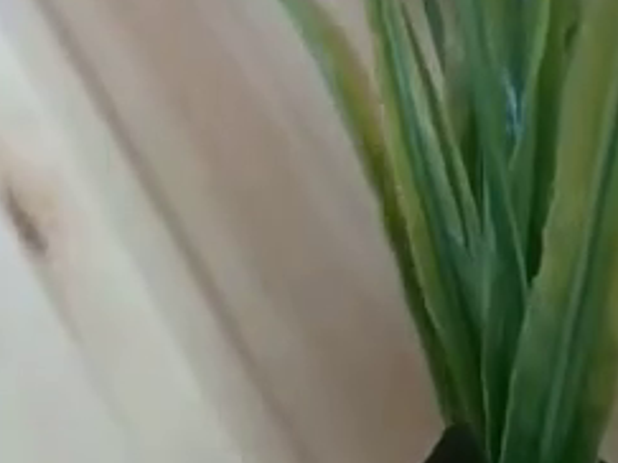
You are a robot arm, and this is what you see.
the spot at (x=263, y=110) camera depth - 128 mm.
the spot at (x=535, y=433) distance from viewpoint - 86 mm.
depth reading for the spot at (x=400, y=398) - 118 mm.
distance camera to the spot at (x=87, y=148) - 142 mm.
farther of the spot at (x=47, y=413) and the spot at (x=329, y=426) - The spot at (x=47, y=413).
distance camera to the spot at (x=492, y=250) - 98 mm.
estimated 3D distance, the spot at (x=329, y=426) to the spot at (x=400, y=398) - 12 mm.
